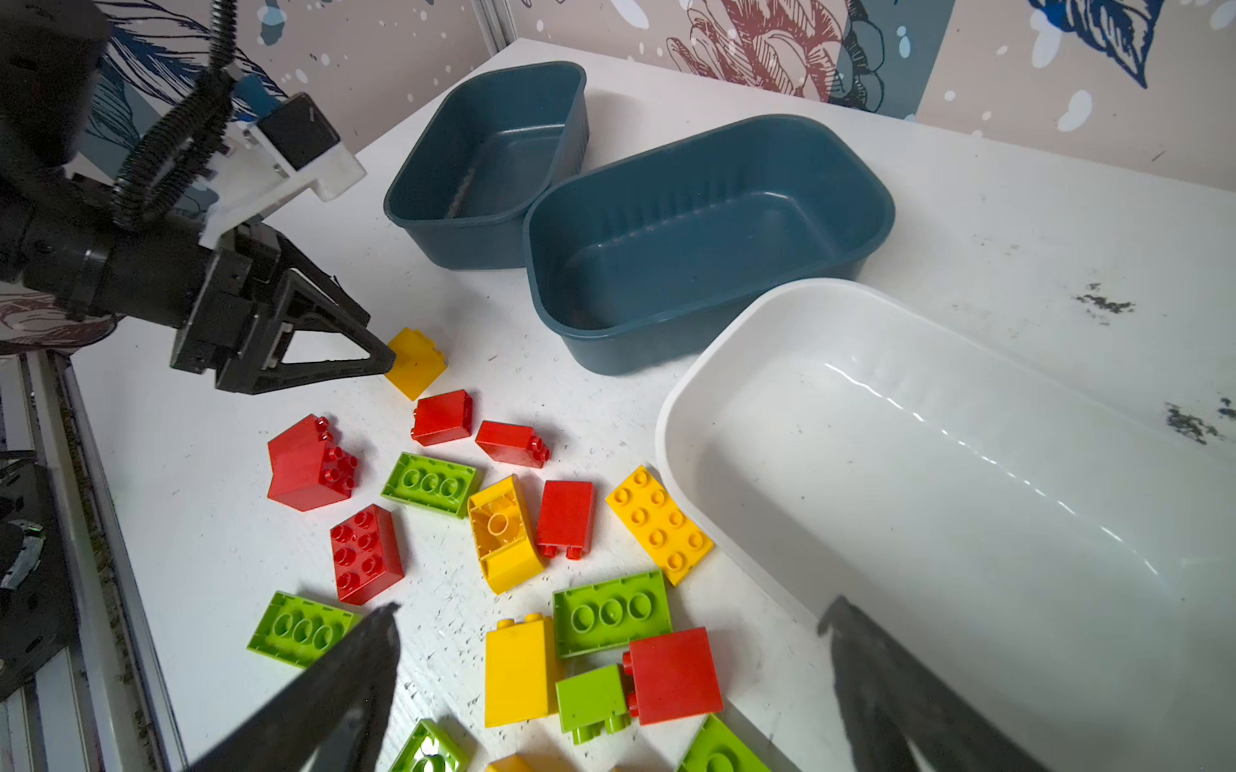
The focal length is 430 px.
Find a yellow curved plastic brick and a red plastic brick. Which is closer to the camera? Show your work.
Yellow curved plastic brick: pixel (508, 556), depth ≈ 25.7 cm
Red plastic brick: pixel (671, 668), depth ≈ 20.4 cm
Compare the depths: 20.4 < 25.7
Answer: red plastic brick
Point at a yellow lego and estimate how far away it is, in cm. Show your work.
Location: (676, 542)
Edge pixels: (621, 484), (694, 565)
Apparent span = √((694 − 621)² + (565 − 484)²) = 109 px
True span ≈ 6.1 cm
Distance = focal length × true span / apparent span = 430 × 6.1 / 109 = 24.1 cm
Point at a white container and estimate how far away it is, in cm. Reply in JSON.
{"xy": [895, 473], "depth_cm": 25.5}
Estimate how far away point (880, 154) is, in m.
0.401
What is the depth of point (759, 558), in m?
0.246
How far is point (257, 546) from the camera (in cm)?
31.6
